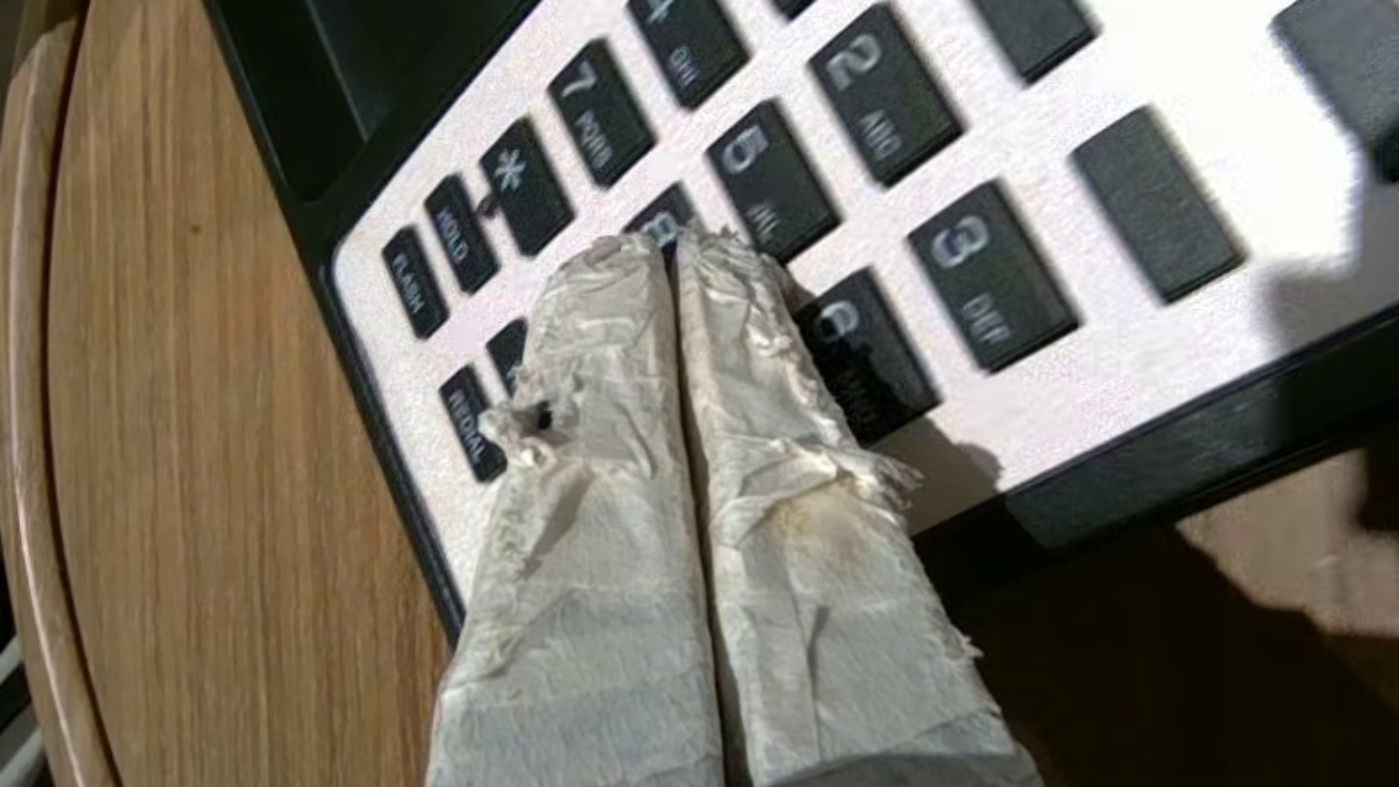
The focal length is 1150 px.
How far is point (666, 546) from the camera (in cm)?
8.2
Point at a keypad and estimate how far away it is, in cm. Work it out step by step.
Position in the image: (757, 161)
Endpoints: (738, 124), (804, 246)
Size in pixels = √((804 − 738)² + (246 − 124)²) = 139 px
Real size ≈ 1.5 cm
Distance from the camera = focal length × real size ÷ size in pixels = 1150 × 1.5 ÷ 139 = 12.4 cm
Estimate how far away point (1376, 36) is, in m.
0.082
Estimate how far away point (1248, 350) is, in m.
0.090
